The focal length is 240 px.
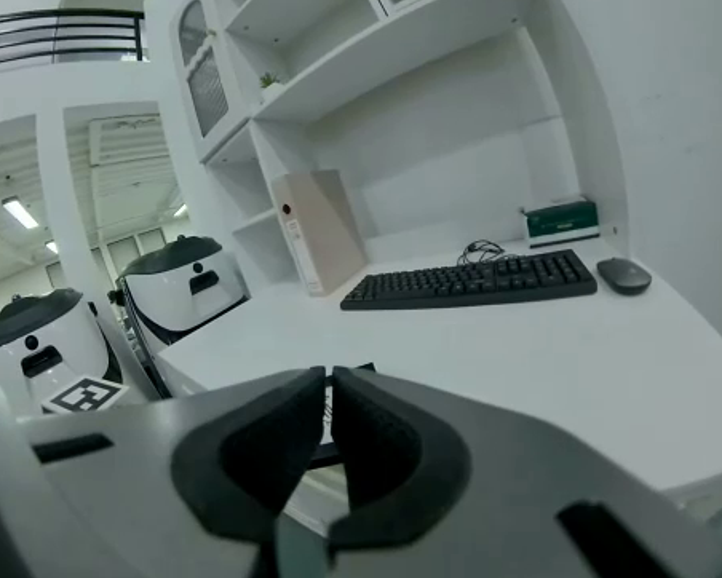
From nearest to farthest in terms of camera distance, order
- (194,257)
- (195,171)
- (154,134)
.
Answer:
(194,257), (195,171), (154,134)

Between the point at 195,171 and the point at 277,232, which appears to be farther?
the point at 195,171

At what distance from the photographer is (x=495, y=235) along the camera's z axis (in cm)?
58.7

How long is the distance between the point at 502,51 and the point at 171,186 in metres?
5.029

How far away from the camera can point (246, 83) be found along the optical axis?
0.461 metres

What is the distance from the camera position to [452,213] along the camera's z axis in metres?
0.656

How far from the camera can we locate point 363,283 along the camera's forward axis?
55.3cm

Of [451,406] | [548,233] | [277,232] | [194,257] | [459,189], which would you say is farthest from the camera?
[194,257]

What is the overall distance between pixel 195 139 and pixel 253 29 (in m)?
0.405

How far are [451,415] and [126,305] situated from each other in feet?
5.074

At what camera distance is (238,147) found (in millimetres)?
601

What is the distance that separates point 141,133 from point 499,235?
131.92 inches

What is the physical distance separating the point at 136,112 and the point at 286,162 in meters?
2.080

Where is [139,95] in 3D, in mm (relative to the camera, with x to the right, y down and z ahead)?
(-1751, -1509, 1062)

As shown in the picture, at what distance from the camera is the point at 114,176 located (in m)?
2.059

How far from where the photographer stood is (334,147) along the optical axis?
70.8 centimetres

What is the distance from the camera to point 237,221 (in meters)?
0.733

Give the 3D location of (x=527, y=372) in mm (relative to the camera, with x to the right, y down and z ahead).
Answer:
(170, 89, 226)

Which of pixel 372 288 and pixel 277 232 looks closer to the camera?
pixel 372 288

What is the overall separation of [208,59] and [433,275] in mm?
877

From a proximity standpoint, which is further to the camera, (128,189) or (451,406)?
(128,189)

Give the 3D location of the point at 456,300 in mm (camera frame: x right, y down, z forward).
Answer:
(152, 21, 384)

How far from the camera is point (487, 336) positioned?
0.299 meters
